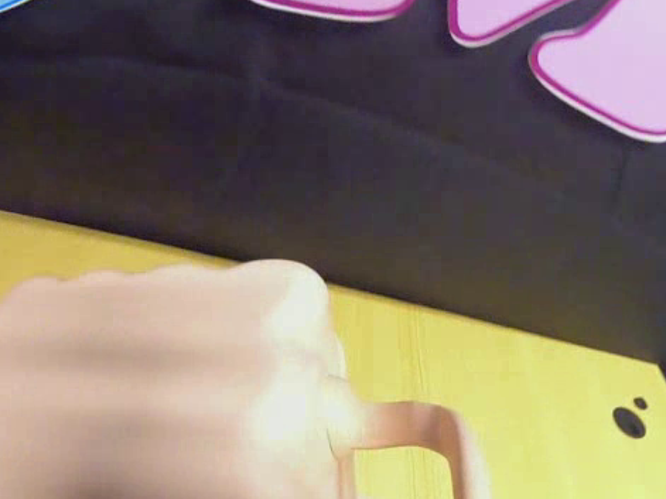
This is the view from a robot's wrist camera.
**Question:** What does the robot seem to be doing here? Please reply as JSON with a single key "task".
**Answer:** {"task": "approaching or handling a pale object with a curved handle"}

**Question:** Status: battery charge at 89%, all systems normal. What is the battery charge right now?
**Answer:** The battery charge is at 89%.

**Question:** Answer this for the image: the spot at pixel (495, 325) closer to the camera than the yellow wooden table at (557, 423)? (Y/N)
**Answer:** N

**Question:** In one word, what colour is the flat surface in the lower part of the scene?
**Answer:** Yellow

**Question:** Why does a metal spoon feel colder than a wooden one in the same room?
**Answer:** Metal conducts heat away from your hand faster than wood does.

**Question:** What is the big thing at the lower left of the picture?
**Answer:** A pale pinkish-cream object with rounded edges

